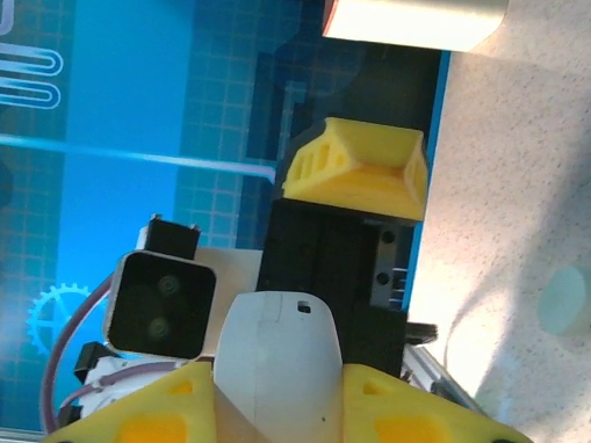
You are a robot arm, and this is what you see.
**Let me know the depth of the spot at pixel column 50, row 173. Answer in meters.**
0.739 m

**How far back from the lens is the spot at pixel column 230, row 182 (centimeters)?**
76.3 cm

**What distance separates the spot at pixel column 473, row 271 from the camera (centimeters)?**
54.3 cm

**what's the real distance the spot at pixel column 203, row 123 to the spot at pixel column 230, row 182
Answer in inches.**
4.2 in

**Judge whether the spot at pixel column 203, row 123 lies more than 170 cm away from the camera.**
No

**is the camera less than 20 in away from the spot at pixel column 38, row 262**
No

